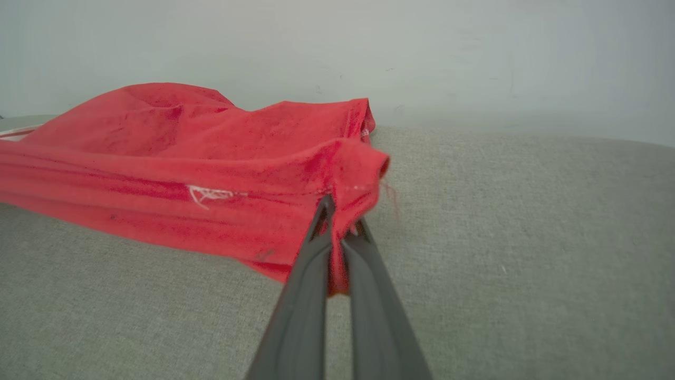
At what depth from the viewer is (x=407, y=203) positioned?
0.666 feet

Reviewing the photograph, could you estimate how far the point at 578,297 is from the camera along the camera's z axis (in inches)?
5.95

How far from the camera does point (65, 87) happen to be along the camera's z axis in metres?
0.52

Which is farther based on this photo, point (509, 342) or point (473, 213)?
point (473, 213)

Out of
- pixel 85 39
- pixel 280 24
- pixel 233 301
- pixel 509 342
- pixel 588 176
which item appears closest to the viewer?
pixel 509 342

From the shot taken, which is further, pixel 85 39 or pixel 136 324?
pixel 85 39

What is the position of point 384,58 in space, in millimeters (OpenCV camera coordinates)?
(66, -175, 350)

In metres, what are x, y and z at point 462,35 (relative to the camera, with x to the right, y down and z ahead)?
(0.153, -0.184, 0.306)

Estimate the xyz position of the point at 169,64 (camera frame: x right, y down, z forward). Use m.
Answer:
(-0.279, -0.206, 0.422)

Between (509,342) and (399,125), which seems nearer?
(509,342)

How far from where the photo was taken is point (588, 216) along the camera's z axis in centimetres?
18.4

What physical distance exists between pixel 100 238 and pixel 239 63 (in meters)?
0.31

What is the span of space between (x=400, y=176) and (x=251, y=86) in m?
0.33

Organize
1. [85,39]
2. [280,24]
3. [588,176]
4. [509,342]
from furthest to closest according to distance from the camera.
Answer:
[85,39] → [280,24] → [588,176] → [509,342]

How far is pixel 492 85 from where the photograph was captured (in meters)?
0.35

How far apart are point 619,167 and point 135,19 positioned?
616 millimetres

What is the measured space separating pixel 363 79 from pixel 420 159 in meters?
0.20

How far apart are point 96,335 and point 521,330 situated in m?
0.27

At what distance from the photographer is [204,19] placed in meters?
0.35

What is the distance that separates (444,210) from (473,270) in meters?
0.05

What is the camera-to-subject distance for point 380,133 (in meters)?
0.27

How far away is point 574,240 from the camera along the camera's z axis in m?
0.17

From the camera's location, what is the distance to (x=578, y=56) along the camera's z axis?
29.5 cm
